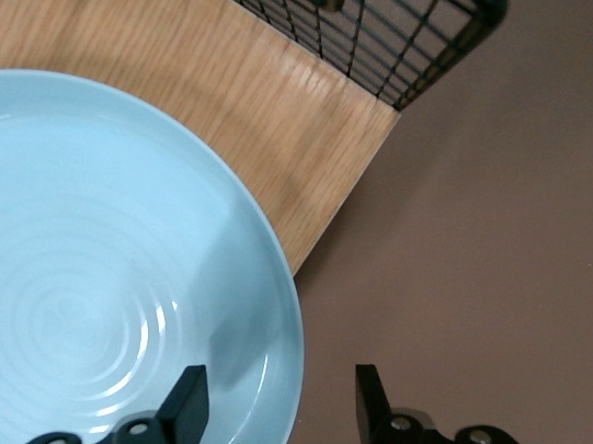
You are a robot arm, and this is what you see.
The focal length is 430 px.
Pixel [235, 228] is at a depth of 6.1 in.
Looking at pixel [576, 139] and the plate at pixel [87, 295], the camera sits closer to the plate at pixel [87, 295].
The camera's distance to pixel [468, 211] is greater than its distance to pixel [254, 270] by 5.9 in.
The distance of the plate at pixel [87, 295] from pixel [422, 375] is about 10.1 in.
Looking through the camera, pixel [417, 92] is about 4.6 in away.
